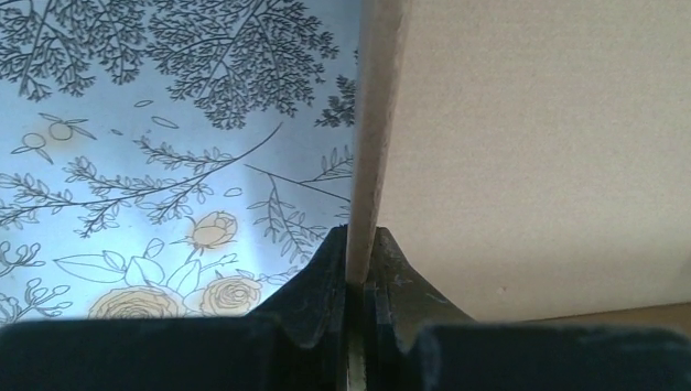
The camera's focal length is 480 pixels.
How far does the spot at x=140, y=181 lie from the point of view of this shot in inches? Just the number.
7.1
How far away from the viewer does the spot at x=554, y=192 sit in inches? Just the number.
6.7
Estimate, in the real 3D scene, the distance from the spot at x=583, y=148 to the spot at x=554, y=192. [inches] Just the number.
0.8
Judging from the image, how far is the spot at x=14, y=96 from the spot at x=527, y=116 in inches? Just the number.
6.4
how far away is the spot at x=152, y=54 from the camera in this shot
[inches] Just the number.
6.2
